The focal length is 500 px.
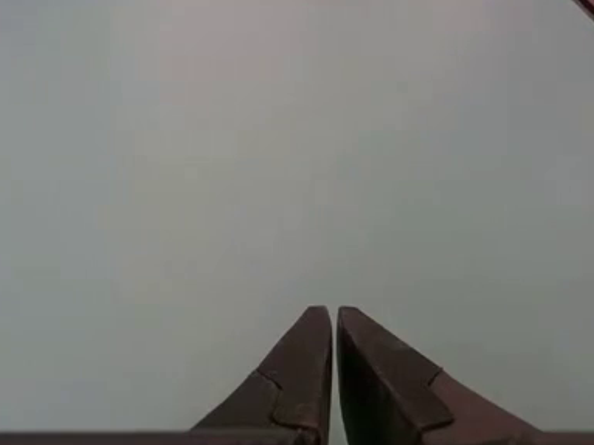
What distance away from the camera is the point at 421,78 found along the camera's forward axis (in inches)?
8.28

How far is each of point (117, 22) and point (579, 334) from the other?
206 millimetres

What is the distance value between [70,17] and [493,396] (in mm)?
211

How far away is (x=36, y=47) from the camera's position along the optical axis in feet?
0.639

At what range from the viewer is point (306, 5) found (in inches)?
9.29

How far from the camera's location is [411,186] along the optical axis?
170 millimetres

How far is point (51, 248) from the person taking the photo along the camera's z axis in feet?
0.458

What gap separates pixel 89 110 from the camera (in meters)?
0.176

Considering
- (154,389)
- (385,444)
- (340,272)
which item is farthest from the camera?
(340,272)

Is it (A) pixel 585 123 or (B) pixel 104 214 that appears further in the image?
(A) pixel 585 123

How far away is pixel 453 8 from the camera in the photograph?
0.819 feet

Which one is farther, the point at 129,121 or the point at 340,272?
the point at 129,121

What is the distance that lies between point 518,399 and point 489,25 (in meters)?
0.183

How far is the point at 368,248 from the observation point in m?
0.152

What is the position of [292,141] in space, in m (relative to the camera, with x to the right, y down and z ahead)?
(-0.002, -0.028, 0.178)

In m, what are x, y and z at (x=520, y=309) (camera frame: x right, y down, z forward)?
(0.064, 0.025, 0.145)

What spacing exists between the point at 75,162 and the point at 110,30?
76 mm

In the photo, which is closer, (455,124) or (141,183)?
(141,183)

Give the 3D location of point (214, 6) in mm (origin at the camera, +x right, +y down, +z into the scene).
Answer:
(-37, -96, 227)

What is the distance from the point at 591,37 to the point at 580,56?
0.021m

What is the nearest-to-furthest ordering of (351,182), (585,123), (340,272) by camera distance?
(340,272)
(351,182)
(585,123)

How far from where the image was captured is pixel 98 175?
15.8cm

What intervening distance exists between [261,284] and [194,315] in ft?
0.067
